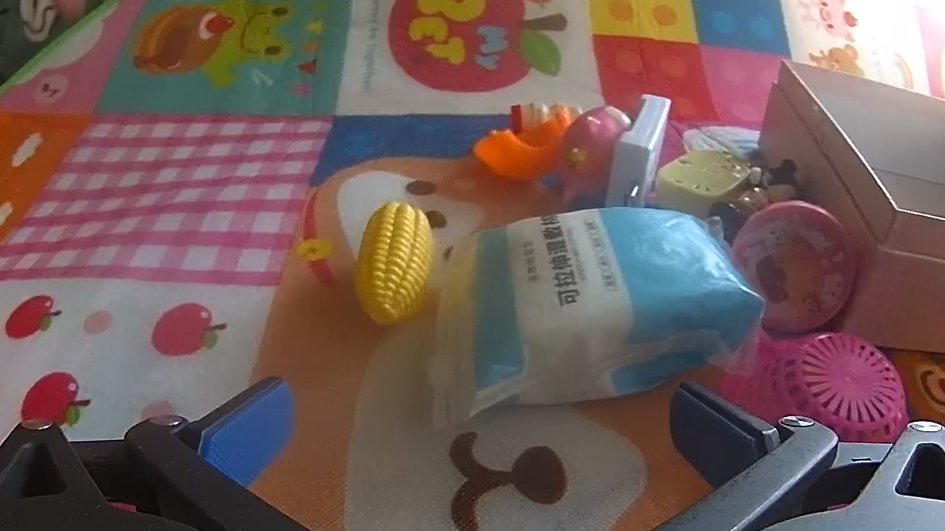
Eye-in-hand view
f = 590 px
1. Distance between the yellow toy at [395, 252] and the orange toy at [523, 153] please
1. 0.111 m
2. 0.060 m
1. 0.111 m
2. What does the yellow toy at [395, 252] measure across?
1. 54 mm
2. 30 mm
2. 30 mm
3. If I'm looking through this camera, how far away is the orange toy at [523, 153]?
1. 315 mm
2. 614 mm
1. 315 mm
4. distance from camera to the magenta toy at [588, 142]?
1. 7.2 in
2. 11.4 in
2. 11.4 in
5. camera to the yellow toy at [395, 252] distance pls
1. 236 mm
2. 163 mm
1. 236 mm
